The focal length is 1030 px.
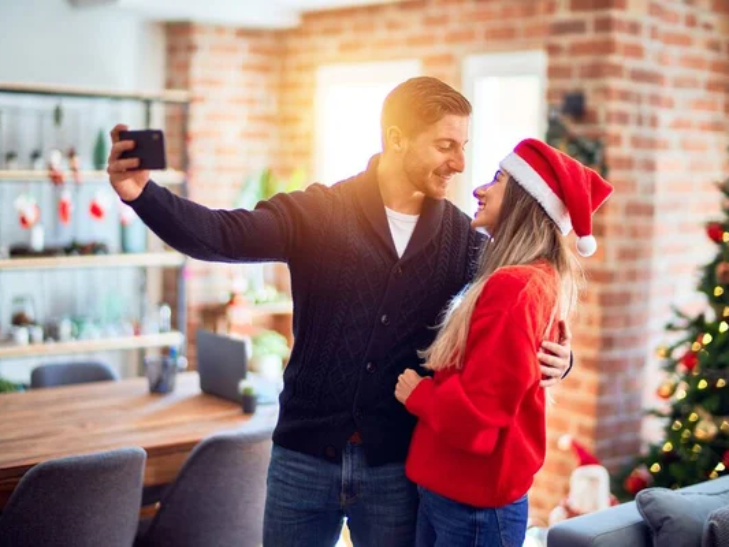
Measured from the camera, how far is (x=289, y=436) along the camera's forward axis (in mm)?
2276

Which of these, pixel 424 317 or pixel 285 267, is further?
pixel 285 267

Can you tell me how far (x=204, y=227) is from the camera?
79.7 inches

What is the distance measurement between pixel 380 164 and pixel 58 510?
1.23 meters

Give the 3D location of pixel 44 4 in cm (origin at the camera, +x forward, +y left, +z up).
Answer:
(536, 167, 140)

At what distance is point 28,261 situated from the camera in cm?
505

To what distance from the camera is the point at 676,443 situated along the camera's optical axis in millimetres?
3807

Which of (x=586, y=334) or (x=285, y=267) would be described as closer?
(x=586, y=334)

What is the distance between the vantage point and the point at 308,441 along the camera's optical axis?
2245 mm

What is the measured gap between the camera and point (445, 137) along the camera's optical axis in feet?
7.30

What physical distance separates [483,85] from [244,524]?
2.75 m

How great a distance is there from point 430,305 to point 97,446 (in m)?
1.26

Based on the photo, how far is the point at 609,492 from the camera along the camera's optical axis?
418 centimetres

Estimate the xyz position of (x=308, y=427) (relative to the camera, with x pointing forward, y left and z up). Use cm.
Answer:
(224, 12, -34)

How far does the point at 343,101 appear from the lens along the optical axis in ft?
19.2

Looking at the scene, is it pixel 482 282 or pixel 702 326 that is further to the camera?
pixel 702 326

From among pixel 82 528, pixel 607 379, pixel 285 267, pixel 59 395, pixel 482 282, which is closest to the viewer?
pixel 482 282

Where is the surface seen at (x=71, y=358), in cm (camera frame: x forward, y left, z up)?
(553, 157, -46)

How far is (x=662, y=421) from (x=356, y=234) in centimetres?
288

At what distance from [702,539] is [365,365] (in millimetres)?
1103

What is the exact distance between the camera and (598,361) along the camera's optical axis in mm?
4281

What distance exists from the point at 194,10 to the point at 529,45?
1.81 m

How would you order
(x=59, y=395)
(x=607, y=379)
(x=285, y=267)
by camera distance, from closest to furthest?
(x=59, y=395), (x=607, y=379), (x=285, y=267)
